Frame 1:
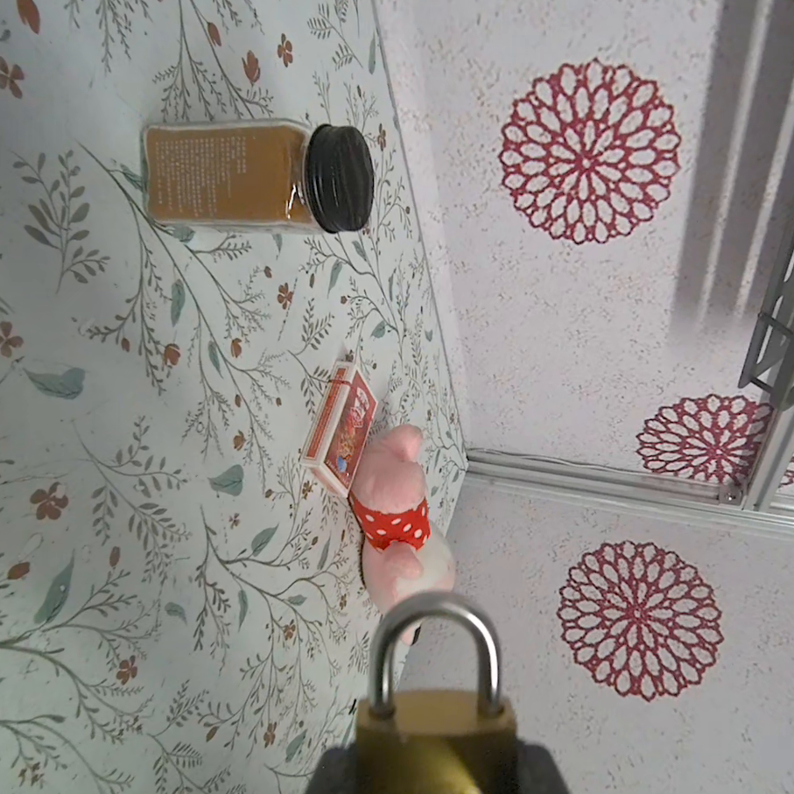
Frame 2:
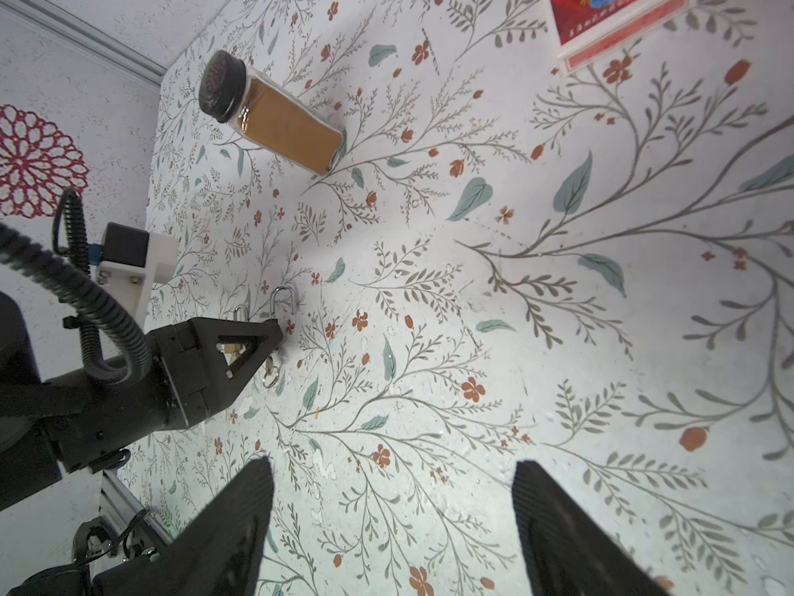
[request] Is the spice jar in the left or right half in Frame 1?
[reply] Left
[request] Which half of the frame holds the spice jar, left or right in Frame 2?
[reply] Left
